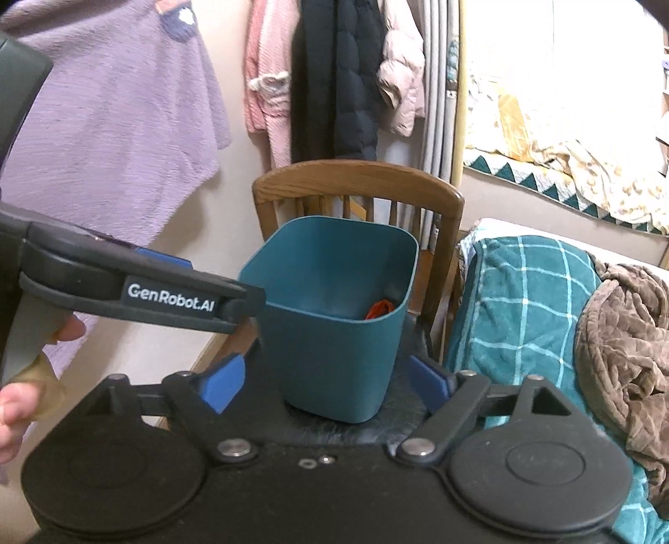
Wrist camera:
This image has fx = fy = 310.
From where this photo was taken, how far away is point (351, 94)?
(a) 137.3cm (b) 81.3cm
(b) 81.3cm
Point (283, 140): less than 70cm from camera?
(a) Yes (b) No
(b) No
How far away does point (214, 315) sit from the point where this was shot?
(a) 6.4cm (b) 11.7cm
(b) 11.7cm
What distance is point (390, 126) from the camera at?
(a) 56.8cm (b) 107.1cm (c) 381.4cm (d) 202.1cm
(b) 107.1cm
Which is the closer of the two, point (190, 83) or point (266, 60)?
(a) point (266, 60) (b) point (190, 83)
(b) point (190, 83)
